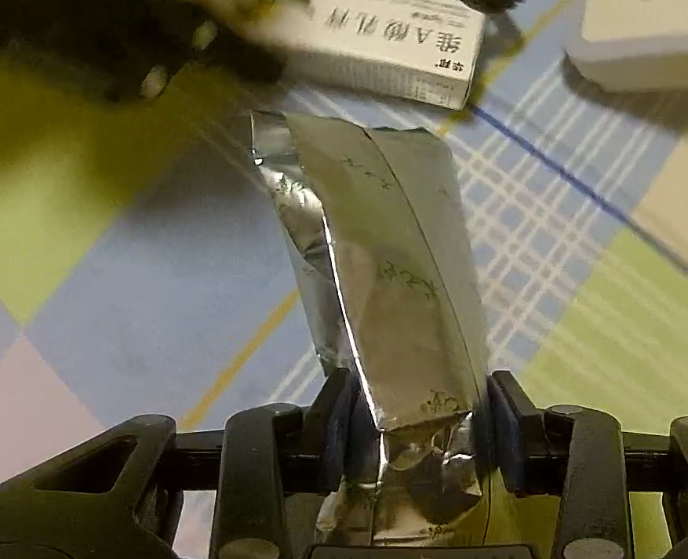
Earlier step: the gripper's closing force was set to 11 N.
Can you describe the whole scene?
A black two-fingered gripper is holding a shiny silver foil packet over a patterned surface with blue, green and pink patches and crossing lines. Behind the packet is a small white box with Chinese writing on it. A dark object is at the upper left and part of a white object is at the upper right.
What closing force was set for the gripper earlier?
The closing force was set to 11 N.
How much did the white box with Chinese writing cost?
Can't tell from the photo.
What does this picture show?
It shows a black gripper with a silver foil packet between its jaws above a colorful checked surface.
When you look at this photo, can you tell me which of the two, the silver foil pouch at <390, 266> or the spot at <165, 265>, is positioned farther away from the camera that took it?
spot at <165, 265>
